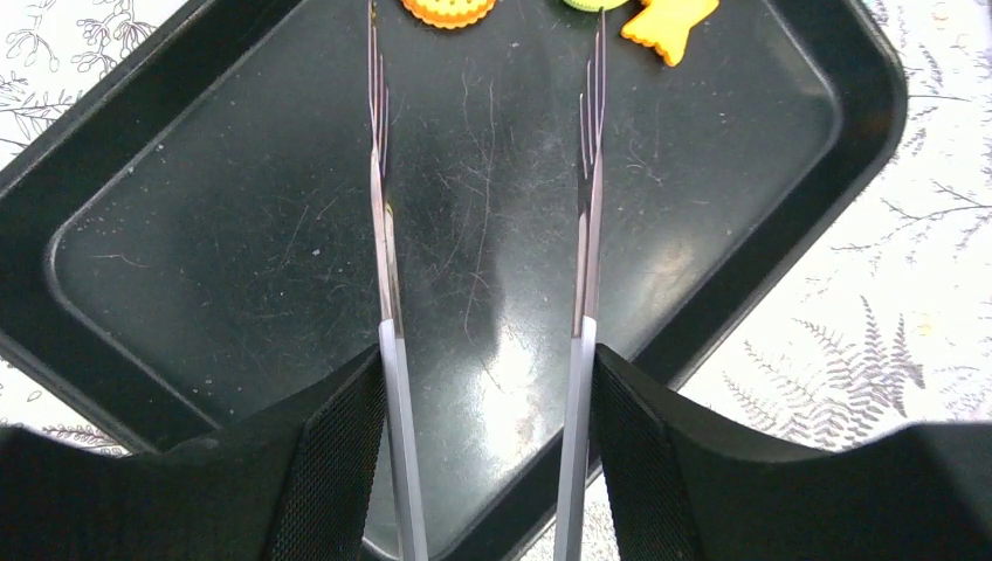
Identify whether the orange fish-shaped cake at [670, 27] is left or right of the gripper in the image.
right
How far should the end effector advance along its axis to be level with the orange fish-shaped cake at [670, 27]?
approx. 5.7 inches
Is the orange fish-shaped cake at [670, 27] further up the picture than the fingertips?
yes
